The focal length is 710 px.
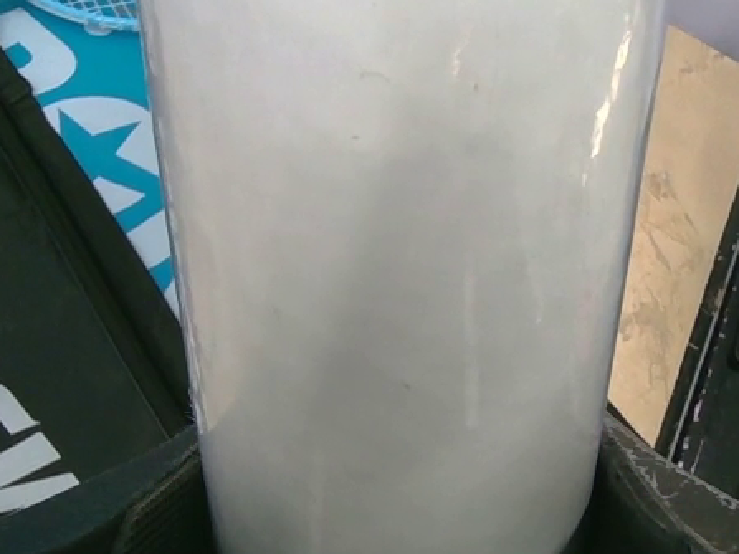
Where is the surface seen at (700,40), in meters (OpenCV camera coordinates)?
(0.326, -0.234, 0.670)

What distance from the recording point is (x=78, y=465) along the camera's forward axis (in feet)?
1.170

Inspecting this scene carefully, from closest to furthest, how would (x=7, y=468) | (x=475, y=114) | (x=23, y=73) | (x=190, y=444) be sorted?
(x=475, y=114) → (x=190, y=444) → (x=7, y=468) → (x=23, y=73)

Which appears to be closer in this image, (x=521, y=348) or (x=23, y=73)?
(x=521, y=348)

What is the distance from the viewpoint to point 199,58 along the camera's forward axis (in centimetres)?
6.7

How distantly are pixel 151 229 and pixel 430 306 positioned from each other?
1.272 feet

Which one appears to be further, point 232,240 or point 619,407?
point 619,407

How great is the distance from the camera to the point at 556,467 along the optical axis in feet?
0.277

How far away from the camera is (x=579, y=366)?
0.079 meters

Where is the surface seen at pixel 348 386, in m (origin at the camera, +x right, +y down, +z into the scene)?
(-0.002, 0.011, 0.074)

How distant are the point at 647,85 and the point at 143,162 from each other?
423mm

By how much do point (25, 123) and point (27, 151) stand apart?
0.023 m

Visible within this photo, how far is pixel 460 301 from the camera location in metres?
0.069

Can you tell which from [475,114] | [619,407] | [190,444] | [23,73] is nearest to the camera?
[475,114]

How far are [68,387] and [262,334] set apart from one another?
33.3cm

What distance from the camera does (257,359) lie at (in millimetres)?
77

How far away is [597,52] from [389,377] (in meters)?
0.037

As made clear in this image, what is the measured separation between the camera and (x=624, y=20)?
0.064 m

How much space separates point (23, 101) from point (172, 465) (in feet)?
1.386

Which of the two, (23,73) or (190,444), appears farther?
(23,73)

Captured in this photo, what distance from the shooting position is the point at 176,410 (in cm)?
37.2

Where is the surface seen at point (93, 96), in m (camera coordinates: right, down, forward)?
(-0.174, -0.114, 0.479)

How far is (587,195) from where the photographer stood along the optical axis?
0.069 meters
